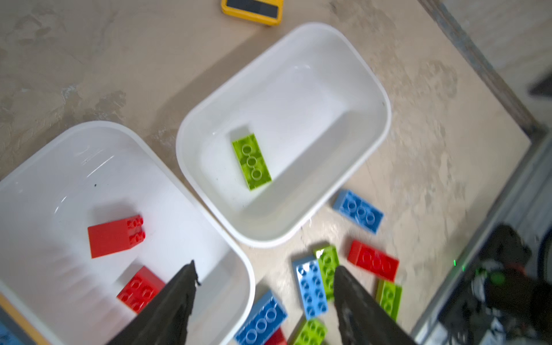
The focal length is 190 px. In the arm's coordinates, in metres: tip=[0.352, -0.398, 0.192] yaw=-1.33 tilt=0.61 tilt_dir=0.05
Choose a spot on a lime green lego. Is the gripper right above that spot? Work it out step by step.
Lime green lego: pixel (251, 161)
Going straight down, the gripper lands at: (249, 233)
Error right in the picture ~ 0.006 m
Error up in the picture ~ 0.079 m
Picture right, in the arm's axes = (cos(yaw), sin(yaw)) = (cos(-1.33), sin(-1.33)) = (0.238, -0.971)
Picture up, in the arm's axes = (-sin(yaw), cos(yaw)) = (0.971, 0.238)
Move = error right * picture right + error up * picture up = 0.006 * (0.238, -0.971) + 0.079 * (0.971, 0.238) = (0.078, 0.013) m
Goal = tip + move = (0.352, -0.398) + (0.078, 0.013) = (0.430, -0.385) m
Length of the move = sqrt(0.078**2 + 0.013**2) = 0.079 m
Lined up (within 0.02 m)? 0.079 >= 0.02, so no
